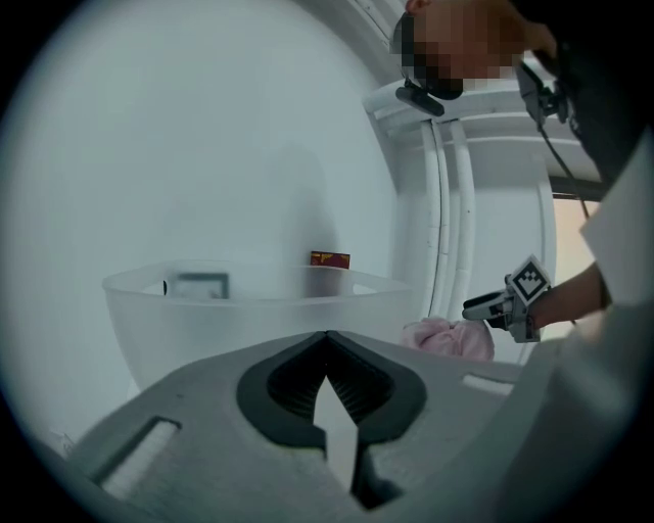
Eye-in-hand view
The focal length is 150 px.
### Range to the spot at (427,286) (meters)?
about 0.755m

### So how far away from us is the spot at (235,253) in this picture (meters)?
about 0.349m

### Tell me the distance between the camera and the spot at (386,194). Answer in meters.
about 0.921m

